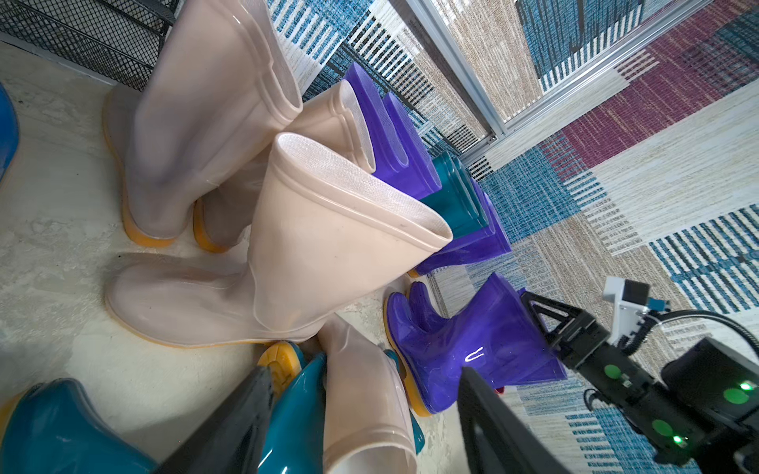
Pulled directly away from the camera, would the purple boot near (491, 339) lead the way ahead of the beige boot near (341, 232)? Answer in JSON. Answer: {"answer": "yes"}
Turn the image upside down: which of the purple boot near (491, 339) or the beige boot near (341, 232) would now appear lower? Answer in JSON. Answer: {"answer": "the beige boot"}
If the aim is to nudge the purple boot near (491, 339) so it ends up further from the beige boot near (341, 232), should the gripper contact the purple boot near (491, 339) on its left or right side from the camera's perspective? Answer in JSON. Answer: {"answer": "left"}
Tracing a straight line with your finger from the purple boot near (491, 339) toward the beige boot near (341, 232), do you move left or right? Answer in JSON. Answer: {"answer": "left"}
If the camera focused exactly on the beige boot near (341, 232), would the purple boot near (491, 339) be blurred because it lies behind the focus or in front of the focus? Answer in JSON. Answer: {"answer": "behind the focus"}
